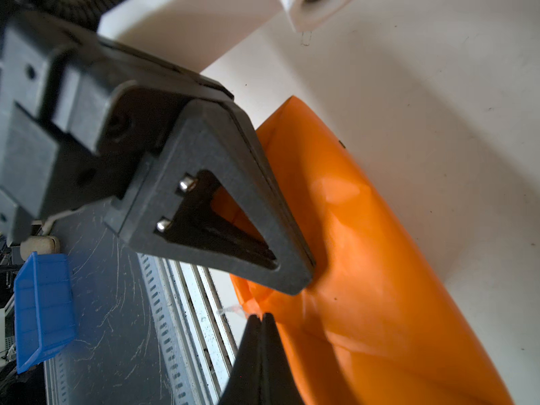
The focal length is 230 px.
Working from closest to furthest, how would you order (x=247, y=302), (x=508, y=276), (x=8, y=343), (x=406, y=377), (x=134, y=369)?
(x=406, y=377) → (x=247, y=302) → (x=508, y=276) → (x=134, y=369) → (x=8, y=343)

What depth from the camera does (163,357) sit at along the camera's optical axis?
331 mm

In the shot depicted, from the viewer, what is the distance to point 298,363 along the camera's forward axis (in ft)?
0.313

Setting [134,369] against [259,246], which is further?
[134,369]

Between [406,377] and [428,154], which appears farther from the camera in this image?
[428,154]

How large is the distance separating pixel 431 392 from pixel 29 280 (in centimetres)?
77.6

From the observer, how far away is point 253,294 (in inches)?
4.38

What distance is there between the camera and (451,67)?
192 millimetres

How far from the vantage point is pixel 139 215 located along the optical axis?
0.084m

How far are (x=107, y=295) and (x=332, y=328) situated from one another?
1.596ft

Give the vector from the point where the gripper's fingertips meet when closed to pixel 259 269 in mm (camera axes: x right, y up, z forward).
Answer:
(1, 22, 0)

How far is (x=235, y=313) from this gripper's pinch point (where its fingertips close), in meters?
0.203

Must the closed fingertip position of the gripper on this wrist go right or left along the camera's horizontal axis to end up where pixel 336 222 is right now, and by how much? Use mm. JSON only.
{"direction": "right", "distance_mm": 32}

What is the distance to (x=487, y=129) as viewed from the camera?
0.179 m

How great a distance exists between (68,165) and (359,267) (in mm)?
100

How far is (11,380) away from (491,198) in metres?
1.234

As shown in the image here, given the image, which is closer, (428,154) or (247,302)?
(247,302)

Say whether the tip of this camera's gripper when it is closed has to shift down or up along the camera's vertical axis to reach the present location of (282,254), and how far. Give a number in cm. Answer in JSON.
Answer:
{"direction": "up", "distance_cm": 2.9}

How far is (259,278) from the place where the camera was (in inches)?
3.83

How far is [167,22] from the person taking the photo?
0.072m

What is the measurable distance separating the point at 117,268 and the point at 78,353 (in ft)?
0.715

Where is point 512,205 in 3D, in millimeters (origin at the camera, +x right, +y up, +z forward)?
(173, -2, 169)

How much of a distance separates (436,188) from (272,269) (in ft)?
0.556

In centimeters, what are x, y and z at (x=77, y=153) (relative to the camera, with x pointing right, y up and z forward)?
(-5.5, 1.3, 6.1)

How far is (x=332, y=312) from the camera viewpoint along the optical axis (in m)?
0.093

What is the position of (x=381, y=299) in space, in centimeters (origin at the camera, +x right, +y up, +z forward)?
(4.0, -3.3, 8.5)

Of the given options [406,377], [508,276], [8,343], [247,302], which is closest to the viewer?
[406,377]
